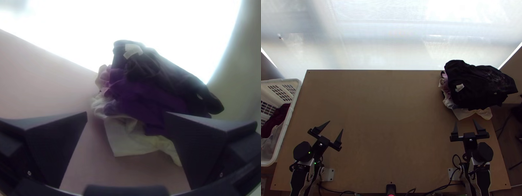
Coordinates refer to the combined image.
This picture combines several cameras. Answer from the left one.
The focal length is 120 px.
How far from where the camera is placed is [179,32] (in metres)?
0.580

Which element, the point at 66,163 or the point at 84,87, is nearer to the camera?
the point at 66,163

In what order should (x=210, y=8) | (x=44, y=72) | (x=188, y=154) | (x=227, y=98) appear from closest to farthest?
(x=188, y=154) → (x=44, y=72) → (x=210, y=8) → (x=227, y=98)

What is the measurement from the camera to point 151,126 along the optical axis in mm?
254

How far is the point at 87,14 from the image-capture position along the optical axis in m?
0.528

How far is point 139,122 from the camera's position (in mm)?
266

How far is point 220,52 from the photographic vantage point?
618 mm

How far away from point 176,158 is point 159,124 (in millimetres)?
109

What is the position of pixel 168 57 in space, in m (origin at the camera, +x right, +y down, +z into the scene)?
(0.211, -0.221, 0.647)

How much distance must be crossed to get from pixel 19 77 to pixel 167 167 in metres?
0.451

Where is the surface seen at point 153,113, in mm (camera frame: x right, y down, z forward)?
(45, 31, 244)

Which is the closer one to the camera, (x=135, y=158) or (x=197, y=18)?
(x=135, y=158)

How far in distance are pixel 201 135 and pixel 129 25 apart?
0.645m

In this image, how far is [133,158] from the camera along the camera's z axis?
24.4 centimetres

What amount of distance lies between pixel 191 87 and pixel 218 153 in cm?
23.8

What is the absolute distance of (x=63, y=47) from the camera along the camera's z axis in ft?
1.963

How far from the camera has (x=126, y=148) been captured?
24.0 cm

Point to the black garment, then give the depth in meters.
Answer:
(166, 72), 0.251 meters
